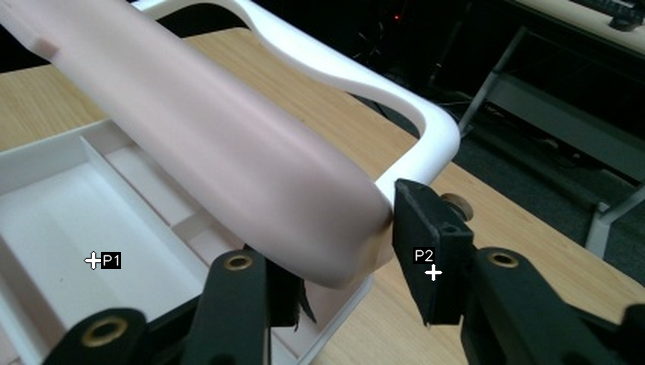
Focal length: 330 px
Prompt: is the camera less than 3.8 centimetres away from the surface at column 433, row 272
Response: no

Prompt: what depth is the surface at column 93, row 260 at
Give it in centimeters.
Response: 19.4 centimetres

